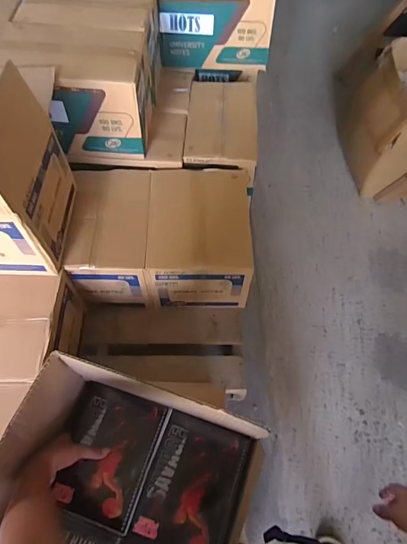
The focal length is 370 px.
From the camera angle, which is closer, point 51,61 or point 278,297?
point 51,61

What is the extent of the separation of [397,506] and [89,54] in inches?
51.43

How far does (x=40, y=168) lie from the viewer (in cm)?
97.4

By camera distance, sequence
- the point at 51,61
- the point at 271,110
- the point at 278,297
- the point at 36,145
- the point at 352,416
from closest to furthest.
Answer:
the point at 36,145 < the point at 51,61 < the point at 352,416 < the point at 278,297 < the point at 271,110

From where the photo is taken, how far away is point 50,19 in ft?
4.03

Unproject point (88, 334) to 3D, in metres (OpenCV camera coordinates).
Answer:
(-0.410, 0.222, 1.337)

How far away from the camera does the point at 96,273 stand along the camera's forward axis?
1.16 m

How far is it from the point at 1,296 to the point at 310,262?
1.25m

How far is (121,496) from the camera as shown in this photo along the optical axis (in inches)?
23.97

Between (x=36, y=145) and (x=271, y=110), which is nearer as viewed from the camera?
(x=36, y=145)

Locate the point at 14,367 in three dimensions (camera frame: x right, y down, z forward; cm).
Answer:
(-50.6, 25.6, 100.2)

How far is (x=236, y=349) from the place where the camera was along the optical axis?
1.34 meters

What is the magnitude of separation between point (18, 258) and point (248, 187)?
83.8 centimetres

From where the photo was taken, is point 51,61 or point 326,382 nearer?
point 51,61

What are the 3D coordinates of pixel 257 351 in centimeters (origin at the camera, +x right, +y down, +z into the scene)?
(21.1, 31.2, 146.0)

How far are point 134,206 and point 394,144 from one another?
115.9 centimetres

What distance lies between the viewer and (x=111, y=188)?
129.8cm

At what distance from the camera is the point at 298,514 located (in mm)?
1186

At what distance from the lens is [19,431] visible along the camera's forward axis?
51.3 cm

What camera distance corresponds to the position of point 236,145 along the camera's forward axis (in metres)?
1.38

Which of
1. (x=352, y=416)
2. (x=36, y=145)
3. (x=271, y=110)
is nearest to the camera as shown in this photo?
(x=36, y=145)

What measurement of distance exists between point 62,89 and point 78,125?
13.6cm

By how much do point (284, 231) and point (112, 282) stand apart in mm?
918
